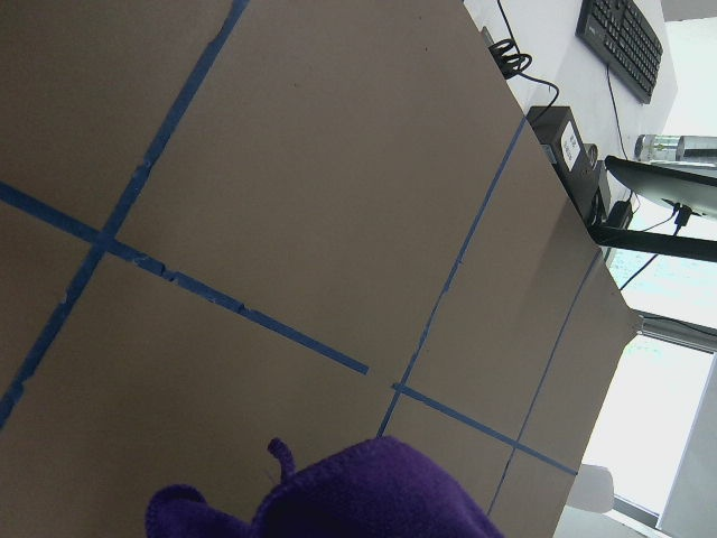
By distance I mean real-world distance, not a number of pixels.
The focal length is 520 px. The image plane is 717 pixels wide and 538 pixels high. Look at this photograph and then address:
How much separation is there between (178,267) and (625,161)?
0.724 meters

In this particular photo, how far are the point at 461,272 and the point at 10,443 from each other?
19.96 inches

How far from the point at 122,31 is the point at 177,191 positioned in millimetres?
108

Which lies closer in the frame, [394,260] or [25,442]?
[25,442]

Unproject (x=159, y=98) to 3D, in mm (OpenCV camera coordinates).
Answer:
(-138, -120, 359)

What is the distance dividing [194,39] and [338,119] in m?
0.149

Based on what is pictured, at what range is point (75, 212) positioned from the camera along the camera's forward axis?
0.337m

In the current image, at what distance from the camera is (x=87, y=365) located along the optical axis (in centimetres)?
36.3

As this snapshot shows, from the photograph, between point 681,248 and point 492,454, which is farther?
point 681,248

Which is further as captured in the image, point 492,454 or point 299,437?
point 492,454

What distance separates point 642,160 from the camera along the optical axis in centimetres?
133.3

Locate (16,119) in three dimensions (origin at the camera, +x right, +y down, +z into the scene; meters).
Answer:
(-0.201, -0.089, 0.303)

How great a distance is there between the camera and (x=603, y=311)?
110.2cm

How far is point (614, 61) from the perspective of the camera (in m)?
1.091

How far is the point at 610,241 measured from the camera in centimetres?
106.0

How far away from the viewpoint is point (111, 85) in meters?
0.337

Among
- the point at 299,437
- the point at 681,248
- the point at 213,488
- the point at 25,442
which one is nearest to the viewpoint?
the point at 25,442

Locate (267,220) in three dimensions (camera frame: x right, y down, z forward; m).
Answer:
(-0.078, -0.044, 0.445)

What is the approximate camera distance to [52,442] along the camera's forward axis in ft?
1.167

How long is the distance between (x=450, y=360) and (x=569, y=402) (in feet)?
1.642

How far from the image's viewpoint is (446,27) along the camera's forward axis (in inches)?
21.91

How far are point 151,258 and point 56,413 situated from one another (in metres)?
0.122

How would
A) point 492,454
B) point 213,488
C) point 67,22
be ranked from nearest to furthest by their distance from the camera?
point 67,22, point 213,488, point 492,454
